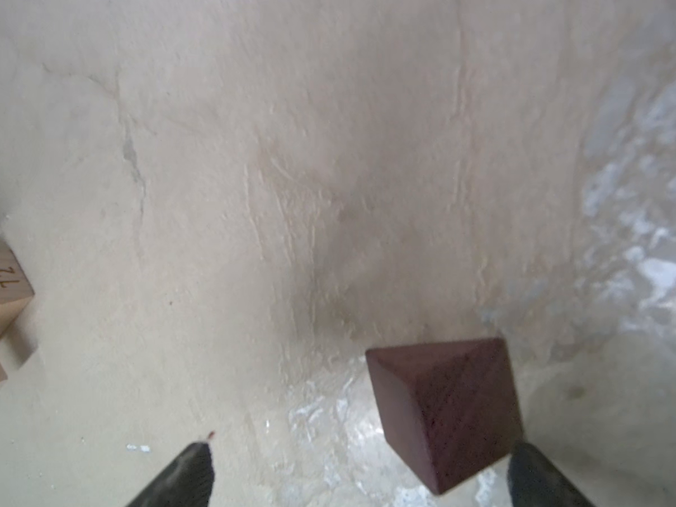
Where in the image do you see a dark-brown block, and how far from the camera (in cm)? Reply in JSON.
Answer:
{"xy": [446, 412], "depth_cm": 9.0}

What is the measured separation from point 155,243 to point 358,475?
0.106 meters

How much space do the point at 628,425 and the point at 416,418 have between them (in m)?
0.051

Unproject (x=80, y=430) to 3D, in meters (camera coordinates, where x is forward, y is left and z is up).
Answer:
(0.193, 0.125, -0.081)

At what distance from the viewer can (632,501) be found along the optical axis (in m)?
0.089

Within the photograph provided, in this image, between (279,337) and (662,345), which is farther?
(279,337)

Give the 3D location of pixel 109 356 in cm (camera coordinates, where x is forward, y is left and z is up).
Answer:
(17.1, 9.9, -4.2)

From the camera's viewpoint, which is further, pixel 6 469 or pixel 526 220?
pixel 6 469

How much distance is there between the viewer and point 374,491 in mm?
123

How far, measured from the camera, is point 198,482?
91mm

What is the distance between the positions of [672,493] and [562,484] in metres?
0.037

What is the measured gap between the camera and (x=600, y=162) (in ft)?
0.261

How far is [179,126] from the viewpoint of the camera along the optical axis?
0.129 metres

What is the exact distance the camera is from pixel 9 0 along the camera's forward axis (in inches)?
6.07

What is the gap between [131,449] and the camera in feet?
0.583

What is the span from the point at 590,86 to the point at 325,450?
4.86 inches

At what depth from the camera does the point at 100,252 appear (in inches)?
6.29

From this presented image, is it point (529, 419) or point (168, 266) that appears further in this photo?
point (168, 266)
